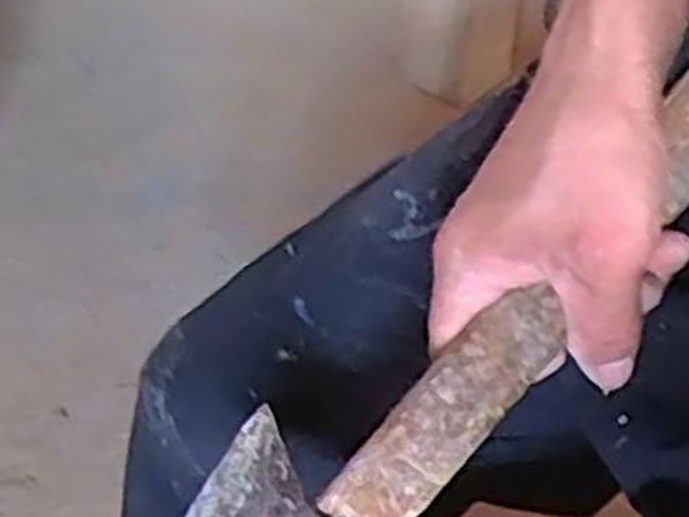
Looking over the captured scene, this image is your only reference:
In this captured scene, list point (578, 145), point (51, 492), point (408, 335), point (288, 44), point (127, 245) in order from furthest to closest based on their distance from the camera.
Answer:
point (288, 44) > point (127, 245) > point (51, 492) > point (408, 335) > point (578, 145)

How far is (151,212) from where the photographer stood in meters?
1.373

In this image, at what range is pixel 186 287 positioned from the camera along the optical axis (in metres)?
1.298

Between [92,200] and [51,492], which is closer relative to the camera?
[51,492]

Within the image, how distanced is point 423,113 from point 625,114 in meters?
1.205

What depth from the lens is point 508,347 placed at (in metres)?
0.385

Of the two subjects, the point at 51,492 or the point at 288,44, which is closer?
the point at 51,492

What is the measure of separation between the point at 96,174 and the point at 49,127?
0.436 feet

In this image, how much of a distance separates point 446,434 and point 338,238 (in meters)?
0.141

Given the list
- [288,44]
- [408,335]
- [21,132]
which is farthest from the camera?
[288,44]

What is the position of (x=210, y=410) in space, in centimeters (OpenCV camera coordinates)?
(-6.2, 7.0, 47.8)

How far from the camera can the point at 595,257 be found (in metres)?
0.362

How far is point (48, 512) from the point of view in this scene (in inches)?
41.42

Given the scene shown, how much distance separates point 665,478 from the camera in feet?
1.308

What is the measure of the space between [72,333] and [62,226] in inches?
7.48

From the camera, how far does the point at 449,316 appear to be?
392 millimetres

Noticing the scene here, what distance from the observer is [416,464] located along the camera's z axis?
1.214 feet

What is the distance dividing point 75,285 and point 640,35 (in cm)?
99.0

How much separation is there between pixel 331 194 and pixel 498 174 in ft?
3.698

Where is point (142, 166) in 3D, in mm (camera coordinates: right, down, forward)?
(-278, -127, 1444)

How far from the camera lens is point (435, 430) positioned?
373 millimetres

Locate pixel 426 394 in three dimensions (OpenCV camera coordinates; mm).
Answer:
(29, 49, 376)

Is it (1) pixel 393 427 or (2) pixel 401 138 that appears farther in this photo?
(2) pixel 401 138
